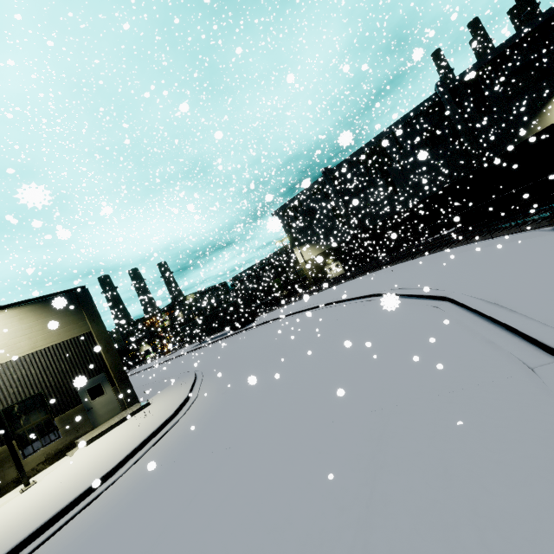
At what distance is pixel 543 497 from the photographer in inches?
109

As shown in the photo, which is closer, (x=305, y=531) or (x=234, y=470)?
(x=305, y=531)

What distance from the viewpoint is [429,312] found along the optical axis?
9539mm

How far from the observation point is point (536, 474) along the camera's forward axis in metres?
2.99

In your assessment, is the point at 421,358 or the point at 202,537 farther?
the point at 421,358

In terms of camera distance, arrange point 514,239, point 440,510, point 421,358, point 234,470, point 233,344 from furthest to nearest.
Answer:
point 233,344 > point 514,239 > point 421,358 > point 234,470 > point 440,510

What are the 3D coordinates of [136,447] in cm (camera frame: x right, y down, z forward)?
(-475, 575, 936)

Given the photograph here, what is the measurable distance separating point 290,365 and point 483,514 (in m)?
8.44

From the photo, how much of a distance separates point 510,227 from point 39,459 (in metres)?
27.3

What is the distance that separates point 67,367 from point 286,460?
15.0m

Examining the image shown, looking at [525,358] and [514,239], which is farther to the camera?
[514,239]

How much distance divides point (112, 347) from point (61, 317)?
3.18 meters

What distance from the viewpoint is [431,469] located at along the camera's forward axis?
363 cm

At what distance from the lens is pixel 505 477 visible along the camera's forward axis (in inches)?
123

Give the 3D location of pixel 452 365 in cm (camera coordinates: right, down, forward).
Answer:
(363, 184, 574)

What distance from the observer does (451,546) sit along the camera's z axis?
2.71 meters

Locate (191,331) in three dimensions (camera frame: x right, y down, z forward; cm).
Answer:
(-1312, 833, 4262)

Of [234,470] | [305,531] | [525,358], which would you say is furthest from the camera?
[234,470]

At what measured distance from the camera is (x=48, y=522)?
273 inches

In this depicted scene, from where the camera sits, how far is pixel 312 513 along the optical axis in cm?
383

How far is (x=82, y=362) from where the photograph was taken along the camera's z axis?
50.5 feet

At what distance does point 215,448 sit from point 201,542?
2911 mm

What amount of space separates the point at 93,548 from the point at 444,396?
7.34 meters
